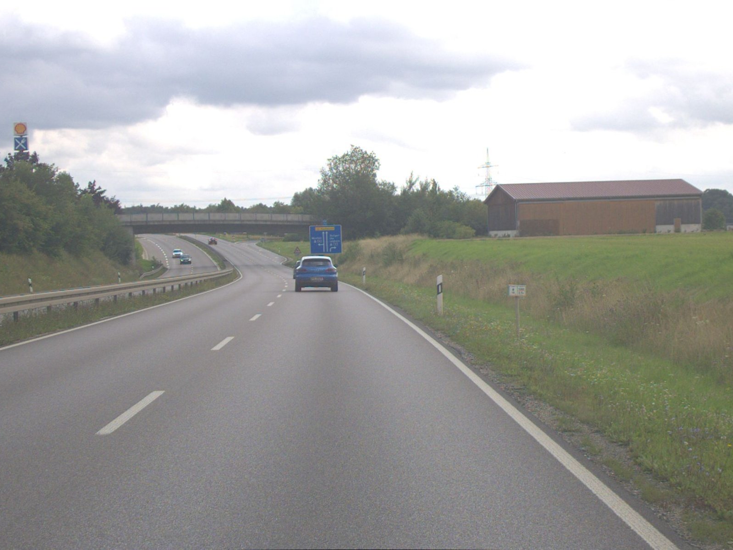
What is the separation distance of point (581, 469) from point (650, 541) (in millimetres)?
2795

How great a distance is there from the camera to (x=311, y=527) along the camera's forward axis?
8804mm

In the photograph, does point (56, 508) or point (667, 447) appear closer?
point (56, 508)

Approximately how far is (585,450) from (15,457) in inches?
173

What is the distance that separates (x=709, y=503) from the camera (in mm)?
9677

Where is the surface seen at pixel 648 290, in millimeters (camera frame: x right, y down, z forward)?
(6536, 350, 36482)

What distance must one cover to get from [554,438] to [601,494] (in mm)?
3113

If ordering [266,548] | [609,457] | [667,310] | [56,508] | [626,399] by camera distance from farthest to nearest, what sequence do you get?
[667,310]
[626,399]
[609,457]
[56,508]
[266,548]

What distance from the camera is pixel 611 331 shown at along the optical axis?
104ft

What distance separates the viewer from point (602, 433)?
13.6m

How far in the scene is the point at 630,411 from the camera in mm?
15031

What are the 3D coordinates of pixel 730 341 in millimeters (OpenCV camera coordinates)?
(5465, 995, 23629)

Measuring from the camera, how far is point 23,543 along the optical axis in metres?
8.22

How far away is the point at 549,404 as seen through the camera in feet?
53.4

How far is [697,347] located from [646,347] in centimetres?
384

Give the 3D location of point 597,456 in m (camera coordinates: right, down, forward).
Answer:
(1.76, 1.38, 12.00)

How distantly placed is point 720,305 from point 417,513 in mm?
19445

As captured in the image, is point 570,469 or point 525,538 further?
point 570,469

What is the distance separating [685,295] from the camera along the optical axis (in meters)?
31.5

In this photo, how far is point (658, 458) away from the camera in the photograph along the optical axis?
38.0 ft

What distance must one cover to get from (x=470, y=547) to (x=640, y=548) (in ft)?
2.89

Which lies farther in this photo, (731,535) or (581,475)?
(581,475)

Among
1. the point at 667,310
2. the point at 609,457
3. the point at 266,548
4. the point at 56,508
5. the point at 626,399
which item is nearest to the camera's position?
the point at 266,548
